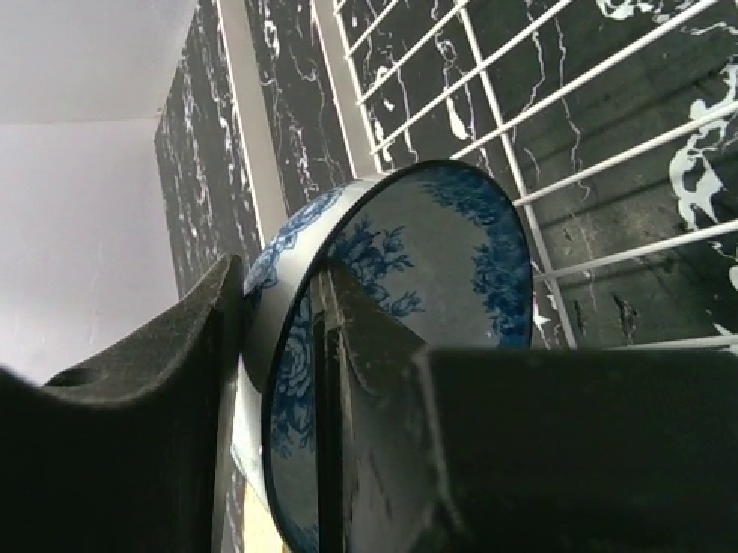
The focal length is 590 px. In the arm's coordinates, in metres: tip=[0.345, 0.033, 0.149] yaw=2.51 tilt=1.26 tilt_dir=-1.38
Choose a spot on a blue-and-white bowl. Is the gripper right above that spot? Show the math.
Blue-and-white bowl: pixel (428, 234)
Spot straight below the gripper: (648, 219)
Gap right in the picture ~ -0.013 m
Gap up in the picture ~ 0.001 m
Picture right, in the arm's axes = (cos(yaw), sin(yaw)) = (cos(2.51), sin(2.51)) = (-0.807, 0.590)
Picture up, in the arm's axes = (-sin(yaw), cos(yaw)) = (-0.590, -0.807)
Move = gap right * picture right + gap up * picture up = -0.013 * (-0.807, 0.590) + 0.001 * (-0.590, -0.807) = (0.010, -0.008) m
New position = tip + move = (0.345, 0.033) + (0.010, -0.008) = (0.355, 0.025) m
Distance to move = sqrt(0.010**2 + (-0.008)**2) = 0.013 m
Lined up (within 0.02 m)? 0.013 < 0.02, so yes
